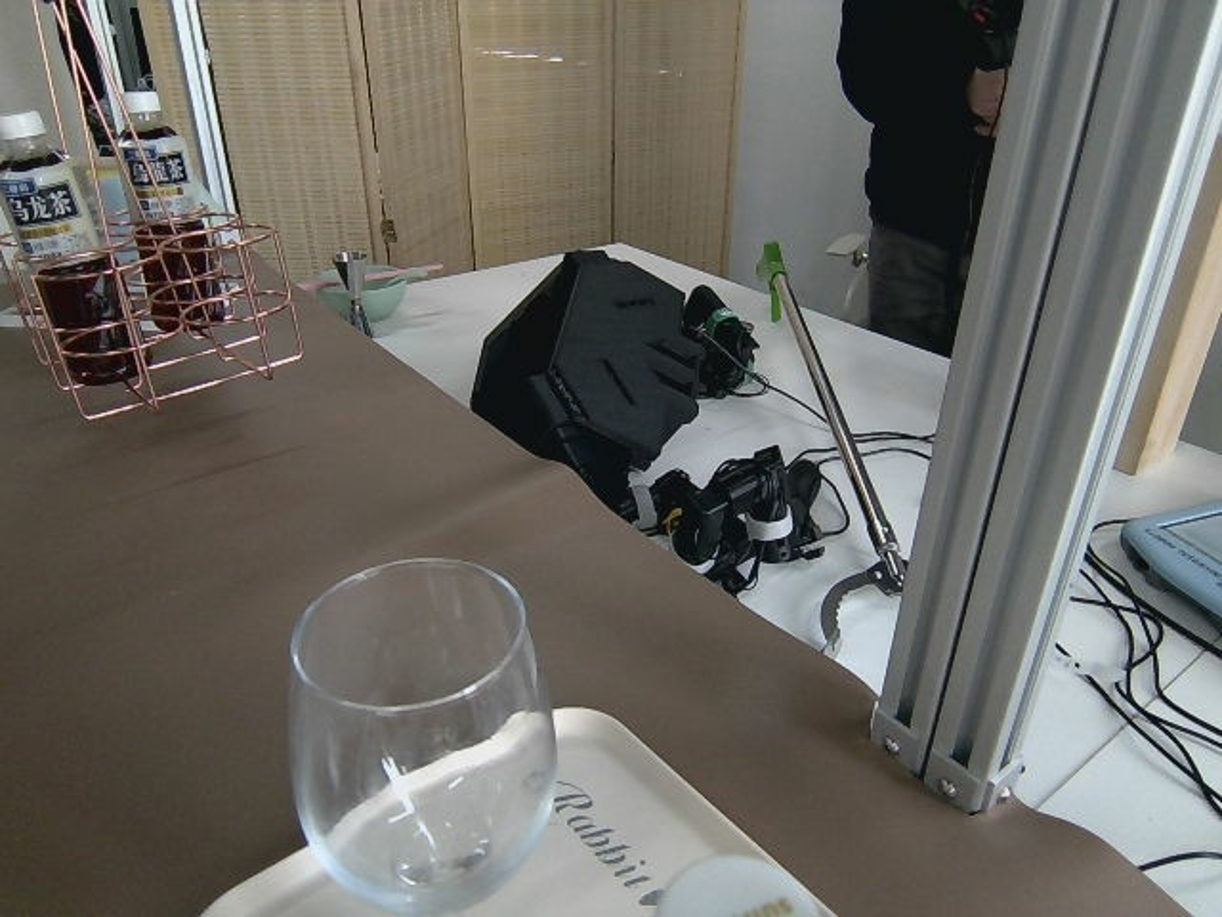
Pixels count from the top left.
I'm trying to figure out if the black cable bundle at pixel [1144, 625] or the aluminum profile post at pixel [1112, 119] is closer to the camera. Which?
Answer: the aluminum profile post
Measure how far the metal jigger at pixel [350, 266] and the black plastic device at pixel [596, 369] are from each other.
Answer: 0.552m
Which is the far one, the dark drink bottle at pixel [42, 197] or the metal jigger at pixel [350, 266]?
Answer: the metal jigger
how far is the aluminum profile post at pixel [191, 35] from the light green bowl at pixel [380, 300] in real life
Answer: 0.404m
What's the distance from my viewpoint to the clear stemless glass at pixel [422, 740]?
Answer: 0.224m
